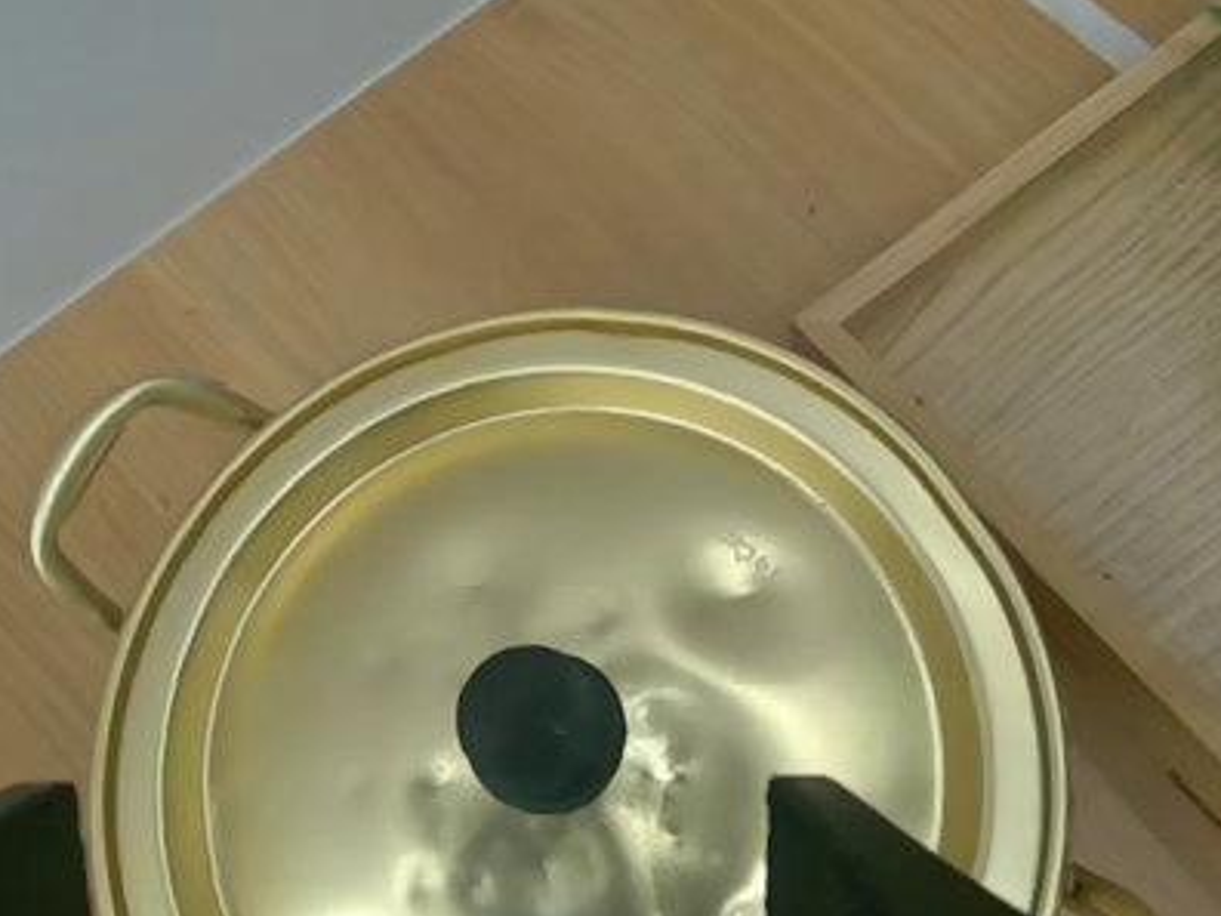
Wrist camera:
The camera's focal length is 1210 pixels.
Question: Which is farther from the spot the photo was taken from, the black knob or the lid?
Answer: The lid.

Question: From this photo, how wide is the black knob? Answer in mm.
Answer: 26 millimeters.

